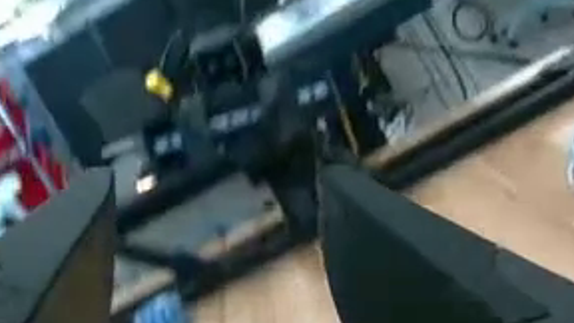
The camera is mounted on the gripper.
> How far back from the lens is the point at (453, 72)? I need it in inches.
156.6
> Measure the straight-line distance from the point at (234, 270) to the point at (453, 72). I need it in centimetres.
340.8
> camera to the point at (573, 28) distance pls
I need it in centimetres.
399.3
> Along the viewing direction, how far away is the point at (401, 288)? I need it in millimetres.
84
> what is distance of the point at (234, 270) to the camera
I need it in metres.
0.790
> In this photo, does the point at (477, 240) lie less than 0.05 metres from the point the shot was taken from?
No
